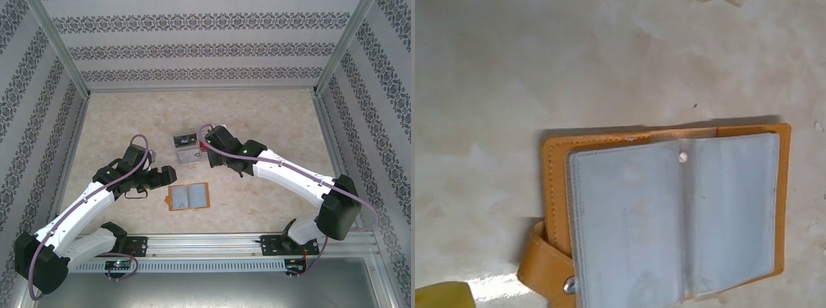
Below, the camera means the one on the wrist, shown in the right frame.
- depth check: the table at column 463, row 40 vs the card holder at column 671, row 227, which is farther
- the card holder
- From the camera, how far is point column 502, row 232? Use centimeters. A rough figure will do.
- about 20 cm
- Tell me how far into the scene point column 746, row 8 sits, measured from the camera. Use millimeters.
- about 239 mm
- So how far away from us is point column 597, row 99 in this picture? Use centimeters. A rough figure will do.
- about 21 cm
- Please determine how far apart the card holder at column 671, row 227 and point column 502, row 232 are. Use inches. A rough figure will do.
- about 3 in
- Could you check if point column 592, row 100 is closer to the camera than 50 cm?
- yep
